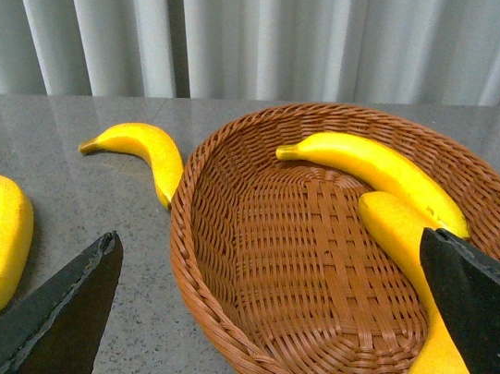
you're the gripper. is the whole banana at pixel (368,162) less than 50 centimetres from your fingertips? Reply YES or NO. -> YES
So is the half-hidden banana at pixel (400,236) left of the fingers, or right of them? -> My answer: right.
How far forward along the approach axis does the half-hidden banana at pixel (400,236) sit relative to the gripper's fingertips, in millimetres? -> I'd say 130 millimetres.
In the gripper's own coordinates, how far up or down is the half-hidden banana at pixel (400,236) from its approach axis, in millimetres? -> Go 118 millimetres down.
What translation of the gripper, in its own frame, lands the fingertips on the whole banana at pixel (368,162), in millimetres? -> Move 127 millimetres right, 116 millimetres down and 234 millimetres forward.
